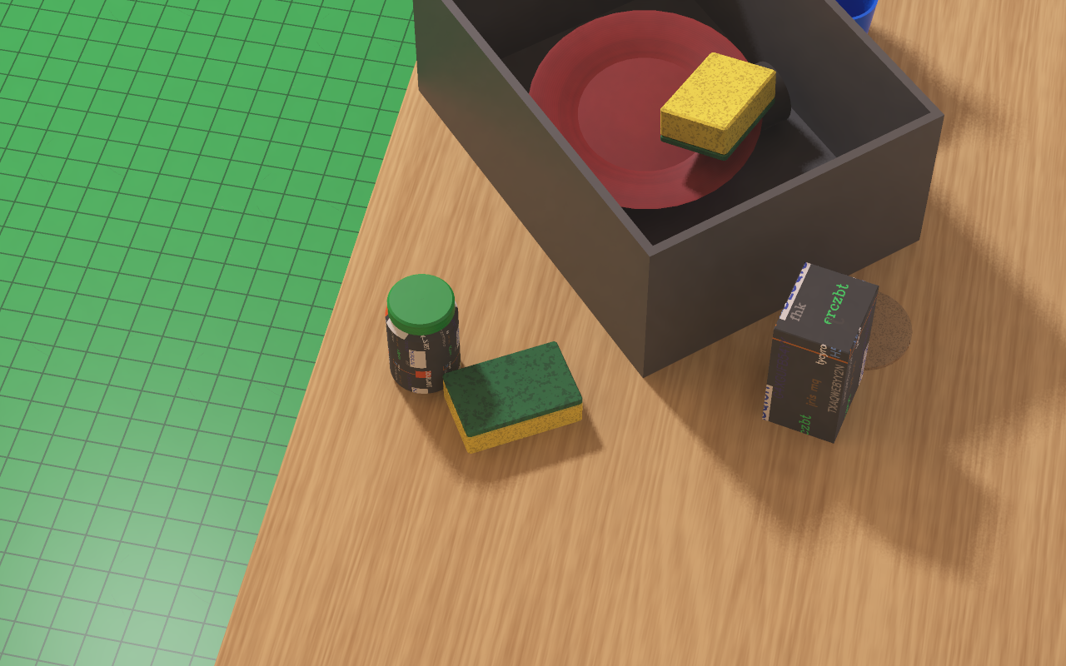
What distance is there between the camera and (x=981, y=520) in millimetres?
1976

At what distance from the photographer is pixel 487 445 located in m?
2.02

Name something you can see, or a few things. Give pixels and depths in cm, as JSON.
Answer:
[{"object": "box", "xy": [819, 351], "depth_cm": 193.3}, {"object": "jar", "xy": [422, 332], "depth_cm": 198.3}]

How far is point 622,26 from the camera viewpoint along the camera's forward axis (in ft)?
7.20

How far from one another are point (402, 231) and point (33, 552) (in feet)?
3.33

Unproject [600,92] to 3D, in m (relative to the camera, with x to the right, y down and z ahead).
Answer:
(0.062, -0.221, 2.171)

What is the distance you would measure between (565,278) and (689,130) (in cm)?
17.7

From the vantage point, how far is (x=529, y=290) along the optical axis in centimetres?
212.5

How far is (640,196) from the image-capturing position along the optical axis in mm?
2110

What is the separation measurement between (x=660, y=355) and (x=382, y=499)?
0.896 feet

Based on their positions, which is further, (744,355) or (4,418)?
(4,418)

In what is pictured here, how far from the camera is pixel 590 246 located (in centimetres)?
204.1

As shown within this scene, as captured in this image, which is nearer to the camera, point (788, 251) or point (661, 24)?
point (788, 251)

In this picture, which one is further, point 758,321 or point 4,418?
point 4,418

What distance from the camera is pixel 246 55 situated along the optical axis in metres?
3.48

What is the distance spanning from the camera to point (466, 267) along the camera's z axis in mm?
2141

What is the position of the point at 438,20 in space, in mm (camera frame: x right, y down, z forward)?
(-86, -283, 2137)

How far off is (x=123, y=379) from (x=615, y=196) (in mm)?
1201
